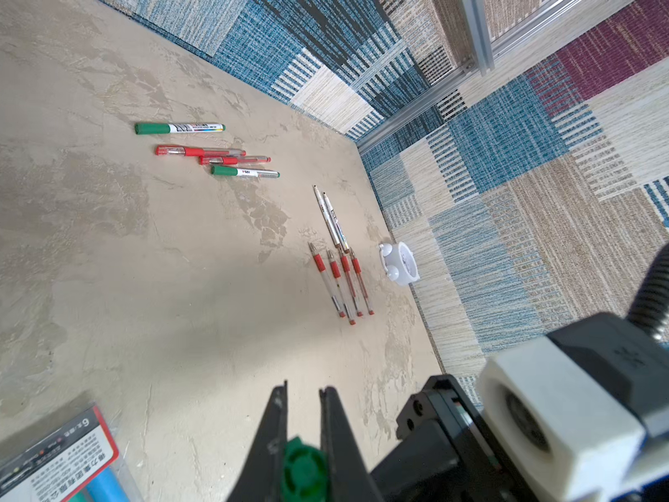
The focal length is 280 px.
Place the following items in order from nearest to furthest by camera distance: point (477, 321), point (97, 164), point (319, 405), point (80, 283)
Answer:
point (319, 405) → point (80, 283) → point (97, 164) → point (477, 321)

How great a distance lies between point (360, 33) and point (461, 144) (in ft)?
1.326

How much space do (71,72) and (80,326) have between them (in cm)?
25.2

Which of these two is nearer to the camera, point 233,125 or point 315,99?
point 233,125

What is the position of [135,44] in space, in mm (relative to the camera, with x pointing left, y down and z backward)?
(267, -260, -344)

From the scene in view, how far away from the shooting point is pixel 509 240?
758 mm

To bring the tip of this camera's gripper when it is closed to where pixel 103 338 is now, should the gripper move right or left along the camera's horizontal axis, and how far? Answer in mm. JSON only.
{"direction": "left", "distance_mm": 183}

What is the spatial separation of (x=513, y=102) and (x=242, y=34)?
2.186ft

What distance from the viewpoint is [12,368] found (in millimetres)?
172

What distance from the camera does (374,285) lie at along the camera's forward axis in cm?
66.0

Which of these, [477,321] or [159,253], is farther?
[477,321]

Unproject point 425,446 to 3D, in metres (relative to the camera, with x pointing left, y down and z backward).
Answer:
(-0.043, 0.088, -0.143)

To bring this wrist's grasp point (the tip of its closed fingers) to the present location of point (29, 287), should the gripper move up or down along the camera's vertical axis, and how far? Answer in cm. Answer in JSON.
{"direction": "up", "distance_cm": 2.2}

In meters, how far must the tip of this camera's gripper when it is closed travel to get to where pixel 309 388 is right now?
0.320

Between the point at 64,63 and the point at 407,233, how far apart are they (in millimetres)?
823

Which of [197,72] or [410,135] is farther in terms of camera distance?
[410,135]

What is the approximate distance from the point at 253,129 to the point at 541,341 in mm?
504

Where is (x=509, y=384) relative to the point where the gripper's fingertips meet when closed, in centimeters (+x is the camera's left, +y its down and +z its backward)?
(-6.6, -0.8, -0.2)

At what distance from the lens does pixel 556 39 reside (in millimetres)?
698

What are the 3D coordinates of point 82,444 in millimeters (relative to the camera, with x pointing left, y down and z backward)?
(172, 124, -179)

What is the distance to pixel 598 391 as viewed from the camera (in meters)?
0.086

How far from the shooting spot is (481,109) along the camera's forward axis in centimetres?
78.3

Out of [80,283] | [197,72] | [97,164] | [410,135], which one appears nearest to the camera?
[80,283]

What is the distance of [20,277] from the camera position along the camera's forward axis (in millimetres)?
189

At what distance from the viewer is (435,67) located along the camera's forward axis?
2.491ft

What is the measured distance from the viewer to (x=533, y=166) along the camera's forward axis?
2.390ft

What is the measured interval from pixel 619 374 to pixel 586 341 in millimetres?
10
